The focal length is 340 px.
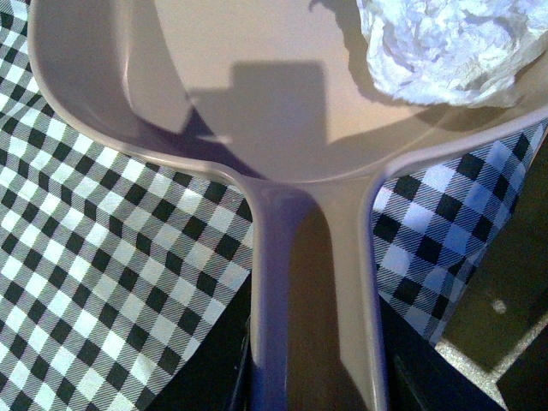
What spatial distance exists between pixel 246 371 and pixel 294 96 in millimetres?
125

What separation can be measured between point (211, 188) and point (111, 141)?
0.080 metres

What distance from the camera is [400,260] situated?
0.495 feet

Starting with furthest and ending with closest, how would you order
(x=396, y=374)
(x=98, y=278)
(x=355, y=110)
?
(x=98, y=278), (x=355, y=110), (x=396, y=374)

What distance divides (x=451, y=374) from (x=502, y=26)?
0.115m

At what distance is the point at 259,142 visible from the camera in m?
0.157

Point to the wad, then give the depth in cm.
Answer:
[445,47], 12.5 cm

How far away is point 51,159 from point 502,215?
254 millimetres

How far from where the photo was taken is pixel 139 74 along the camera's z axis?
178mm

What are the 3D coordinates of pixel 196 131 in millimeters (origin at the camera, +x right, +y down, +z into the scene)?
(-37, -38, 165)

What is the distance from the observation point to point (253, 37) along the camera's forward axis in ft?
0.557

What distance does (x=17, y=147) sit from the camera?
22.2 cm

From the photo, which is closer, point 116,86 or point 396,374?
point 396,374

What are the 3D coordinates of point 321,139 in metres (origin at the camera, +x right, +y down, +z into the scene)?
(0.021, -0.031, 0.152)

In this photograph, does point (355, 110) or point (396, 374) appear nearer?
point (396, 374)

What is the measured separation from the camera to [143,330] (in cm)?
17.8

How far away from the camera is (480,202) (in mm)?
153

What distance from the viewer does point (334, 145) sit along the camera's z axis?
150mm
